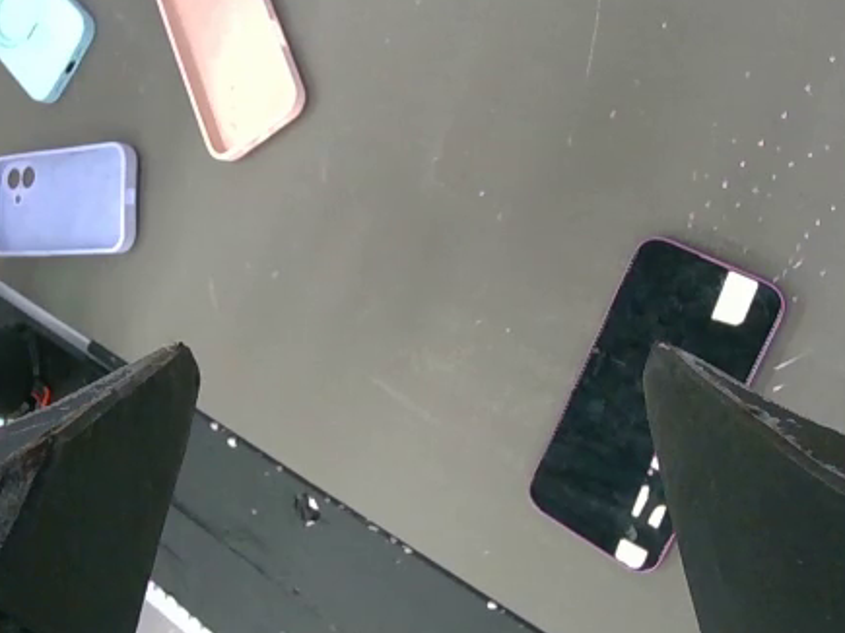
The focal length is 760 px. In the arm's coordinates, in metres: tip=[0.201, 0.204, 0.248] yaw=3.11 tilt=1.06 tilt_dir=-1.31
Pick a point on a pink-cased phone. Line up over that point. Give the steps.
Pink-cased phone: at (230, 45)
Where the gripper would land: (654, 354)
Offset right in the picture: about -0.259 m
Offset up in the picture: about 0.194 m
Picture right, in the arm's axes = (cos(yaw), sin(yaw)) = (cos(3.11), sin(3.11)) = (-1.000, 0.032)
Picture up, in the arm's axes = (-sin(yaw), cos(yaw)) = (-0.032, -1.000)
Move = offset right * picture right + offset up * picture up = -0.259 * (-1.000, 0.032) + 0.194 * (-0.032, -1.000) = (0.253, -0.202) m
Target = tip + move = (0.201, 0.204) + (0.253, -0.202) = (0.454, 0.002) m
Distance to move = sqrt(0.253^2 + (-0.202)^2) = 0.324 m
Lined up to begin with (within 0.02 m)? 0.324 >= 0.02, so no
